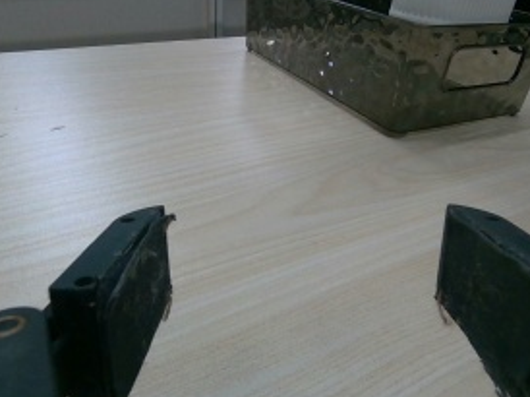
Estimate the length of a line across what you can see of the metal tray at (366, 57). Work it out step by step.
Actual size ≈ 29.1 cm
Opposite edges: (248, 23), (529, 88)
Size in the image = √((529 - 248)² + (88 - 23)²) = 288 px
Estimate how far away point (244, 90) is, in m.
0.389
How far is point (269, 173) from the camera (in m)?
0.267
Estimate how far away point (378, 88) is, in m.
0.327
